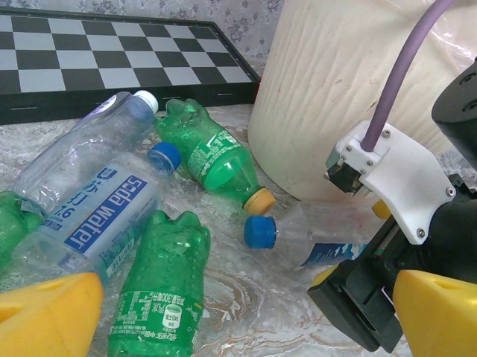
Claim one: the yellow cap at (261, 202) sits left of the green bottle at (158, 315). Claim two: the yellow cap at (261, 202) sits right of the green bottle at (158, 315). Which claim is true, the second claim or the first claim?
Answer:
the second claim
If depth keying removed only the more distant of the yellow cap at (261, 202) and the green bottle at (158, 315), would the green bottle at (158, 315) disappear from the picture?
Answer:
no
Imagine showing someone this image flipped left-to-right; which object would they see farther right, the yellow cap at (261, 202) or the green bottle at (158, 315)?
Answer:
the green bottle
